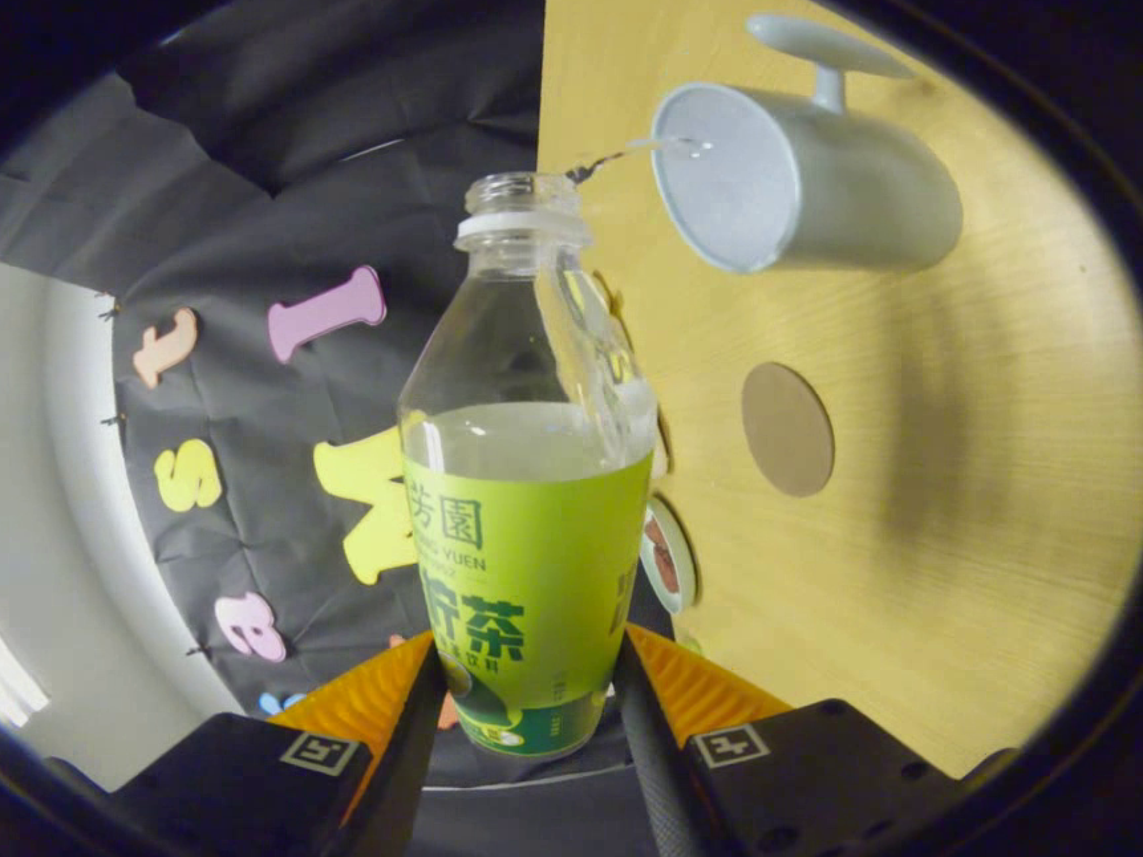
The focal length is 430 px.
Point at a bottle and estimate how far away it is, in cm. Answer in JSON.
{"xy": [527, 398], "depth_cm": 7.8}
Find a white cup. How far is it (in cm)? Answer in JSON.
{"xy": [817, 190], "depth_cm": 6.8}
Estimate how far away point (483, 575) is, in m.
0.085
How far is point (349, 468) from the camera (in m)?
0.790
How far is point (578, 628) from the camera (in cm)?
9.3
